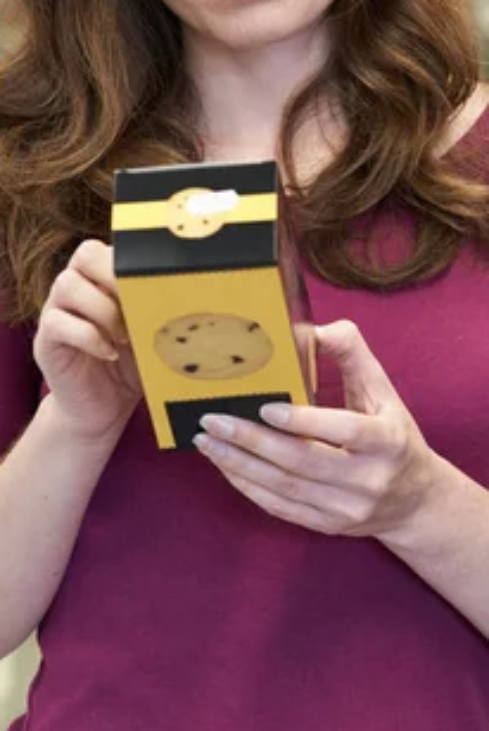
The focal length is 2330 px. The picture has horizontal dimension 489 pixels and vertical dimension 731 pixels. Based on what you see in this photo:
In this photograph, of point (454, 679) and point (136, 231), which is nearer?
point (136, 231)

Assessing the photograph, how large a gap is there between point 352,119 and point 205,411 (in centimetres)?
39

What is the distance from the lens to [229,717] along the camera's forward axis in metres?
1.55

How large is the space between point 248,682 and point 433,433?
21cm

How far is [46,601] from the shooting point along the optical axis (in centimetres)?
161

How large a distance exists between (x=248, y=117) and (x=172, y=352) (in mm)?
419

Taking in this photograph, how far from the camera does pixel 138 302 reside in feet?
4.21

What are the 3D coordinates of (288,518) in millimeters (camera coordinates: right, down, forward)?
(26, 92, 1404)

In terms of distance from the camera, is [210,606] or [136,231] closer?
[136,231]

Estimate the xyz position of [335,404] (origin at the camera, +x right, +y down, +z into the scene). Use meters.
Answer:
(0.06, 0.03, 1.58)

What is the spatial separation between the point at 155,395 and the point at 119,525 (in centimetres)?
26

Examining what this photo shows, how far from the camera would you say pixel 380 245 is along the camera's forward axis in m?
1.60

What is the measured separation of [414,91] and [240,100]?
128 millimetres

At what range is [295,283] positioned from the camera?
1.34 metres

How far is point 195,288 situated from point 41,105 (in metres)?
0.48

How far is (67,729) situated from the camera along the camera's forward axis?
161 centimetres

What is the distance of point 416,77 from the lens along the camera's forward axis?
5.44 feet

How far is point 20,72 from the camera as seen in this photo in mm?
1718

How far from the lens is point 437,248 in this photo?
158cm

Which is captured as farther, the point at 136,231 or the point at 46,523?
the point at 46,523

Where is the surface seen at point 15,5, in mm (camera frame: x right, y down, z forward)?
(-175, -274, 1775)
